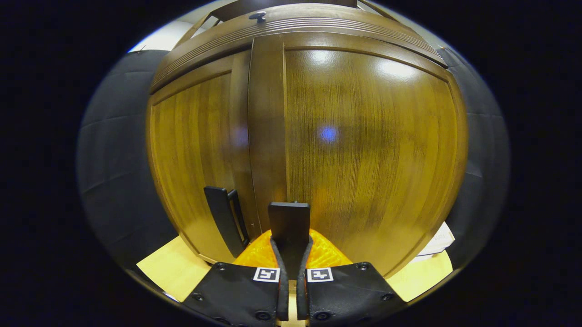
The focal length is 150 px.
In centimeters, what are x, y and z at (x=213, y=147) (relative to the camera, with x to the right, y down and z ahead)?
(-9.4, -2.7, 15.5)

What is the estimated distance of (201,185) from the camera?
0.180 metres

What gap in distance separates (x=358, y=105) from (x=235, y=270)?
170 millimetres

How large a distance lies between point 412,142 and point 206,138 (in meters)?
0.231

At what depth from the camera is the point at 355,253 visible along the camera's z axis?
16.2 centimetres

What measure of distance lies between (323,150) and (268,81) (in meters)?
0.094

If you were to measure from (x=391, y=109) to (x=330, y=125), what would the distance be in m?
0.066

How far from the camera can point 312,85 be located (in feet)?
0.372

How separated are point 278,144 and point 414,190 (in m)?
0.161

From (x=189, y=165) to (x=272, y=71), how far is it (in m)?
0.176

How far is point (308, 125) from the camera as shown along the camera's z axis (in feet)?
0.413

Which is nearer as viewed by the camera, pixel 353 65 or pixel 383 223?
pixel 353 65

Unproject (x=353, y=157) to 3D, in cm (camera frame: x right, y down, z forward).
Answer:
(5.8, -1.0, 12.8)

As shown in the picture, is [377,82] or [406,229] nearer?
[377,82]

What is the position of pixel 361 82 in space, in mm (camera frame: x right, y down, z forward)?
(65, -90, 103)

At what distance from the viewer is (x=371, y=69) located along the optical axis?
9.5 cm

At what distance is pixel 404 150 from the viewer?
0.371 feet

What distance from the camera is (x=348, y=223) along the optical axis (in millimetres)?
149

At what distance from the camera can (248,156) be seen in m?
0.148

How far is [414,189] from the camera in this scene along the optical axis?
0.120m

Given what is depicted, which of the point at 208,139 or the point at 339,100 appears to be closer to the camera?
the point at 339,100
